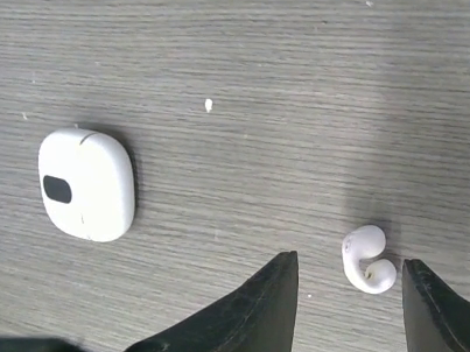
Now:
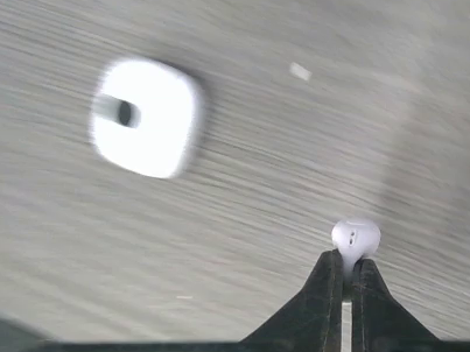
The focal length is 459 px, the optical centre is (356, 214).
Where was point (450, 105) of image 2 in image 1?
[366, 105]
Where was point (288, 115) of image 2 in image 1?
[209, 152]
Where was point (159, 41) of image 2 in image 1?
[75, 104]
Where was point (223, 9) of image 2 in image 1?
[119, 57]
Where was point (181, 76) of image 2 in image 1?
[93, 136]
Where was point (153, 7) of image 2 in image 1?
[59, 71]
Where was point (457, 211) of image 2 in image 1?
[404, 220]
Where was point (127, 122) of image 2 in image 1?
[58, 197]
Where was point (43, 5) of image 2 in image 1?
out of view
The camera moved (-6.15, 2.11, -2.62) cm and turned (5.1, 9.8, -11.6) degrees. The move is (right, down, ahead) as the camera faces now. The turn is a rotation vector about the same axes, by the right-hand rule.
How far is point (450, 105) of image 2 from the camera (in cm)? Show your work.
In image 1: (366, 105)
Lens distortion: small
Without the rotation = (366, 105) rotated by (-5.1, -9.8, 11.6) degrees = (306, 143)
Disparity in x = 306 - 450 = -144 px
Pixels from centre = 306 - 356 = -50 px
Depth = (focal length × move right - pixels from centre × move ahead) / disparity = (459 × (-6.15) - (-50) × (-2.62)) / (-144) = (-2822.85 - 131) / (-144) = -2953.85 / (-144) = 20.5 cm
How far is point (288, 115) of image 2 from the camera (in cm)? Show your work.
In image 1: (209, 152)
Lens distortion: small
Without the rotation = (209, 152) rotated by (-5.1, -9.8, 11.6) degrees = (132, 152)
Disparity in x = 132 - 288 = -156 px
Pixels from centre = 132 - 356 = -224 px
Depth = (focal length × move right - pixels from centre × move ahead) / disparity = (459 × (-6.15) - (-224) × (-2.62)) / (-156) = (-2822.85 - 586.88) / (-156) = -3409.73 / (-156) = 21.9 cm
